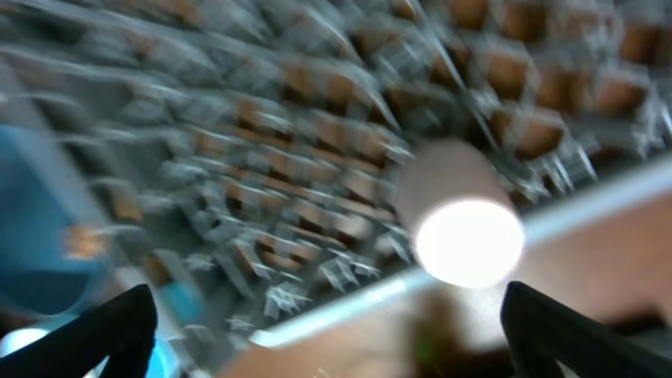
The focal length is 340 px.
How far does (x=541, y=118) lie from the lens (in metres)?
0.241

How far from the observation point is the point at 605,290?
27.3 centimetres

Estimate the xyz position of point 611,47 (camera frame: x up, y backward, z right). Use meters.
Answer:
(0.091, -0.221, 0.182)

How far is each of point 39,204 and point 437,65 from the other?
0.447m

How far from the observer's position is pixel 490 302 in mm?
298

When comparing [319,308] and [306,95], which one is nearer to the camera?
[306,95]

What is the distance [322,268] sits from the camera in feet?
1.017

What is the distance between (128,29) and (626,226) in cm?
44.0

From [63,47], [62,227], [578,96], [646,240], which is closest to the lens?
[578,96]

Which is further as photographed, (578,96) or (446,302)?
(446,302)

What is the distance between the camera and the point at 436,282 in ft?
0.999

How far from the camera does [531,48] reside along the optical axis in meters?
0.231

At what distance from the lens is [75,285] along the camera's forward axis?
0.383 metres

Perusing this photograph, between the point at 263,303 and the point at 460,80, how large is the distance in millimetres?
266

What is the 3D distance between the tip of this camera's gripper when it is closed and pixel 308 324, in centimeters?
23.7

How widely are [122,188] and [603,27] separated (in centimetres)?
36.6

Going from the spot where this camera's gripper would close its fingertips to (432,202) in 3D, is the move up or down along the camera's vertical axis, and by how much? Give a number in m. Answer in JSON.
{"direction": "up", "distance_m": 0.027}

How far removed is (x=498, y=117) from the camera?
0.249 m

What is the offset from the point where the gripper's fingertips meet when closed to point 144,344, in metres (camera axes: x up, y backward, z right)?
(-0.007, 0.005, -0.050)

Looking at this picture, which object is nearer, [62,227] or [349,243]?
[349,243]

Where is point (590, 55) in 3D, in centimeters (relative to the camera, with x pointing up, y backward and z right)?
(8.8, -22.4, 17.1)

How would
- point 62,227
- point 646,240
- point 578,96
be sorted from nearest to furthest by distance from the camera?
point 578,96, point 646,240, point 62,227

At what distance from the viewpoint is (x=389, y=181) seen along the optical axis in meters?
0.279

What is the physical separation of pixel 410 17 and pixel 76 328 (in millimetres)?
252

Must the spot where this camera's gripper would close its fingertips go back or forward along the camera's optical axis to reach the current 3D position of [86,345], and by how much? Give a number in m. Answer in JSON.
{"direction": "back", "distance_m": 0.025}

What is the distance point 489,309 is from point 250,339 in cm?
22.1

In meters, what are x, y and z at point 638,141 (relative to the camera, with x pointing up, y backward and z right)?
(0.031, -0.225, 0.204)
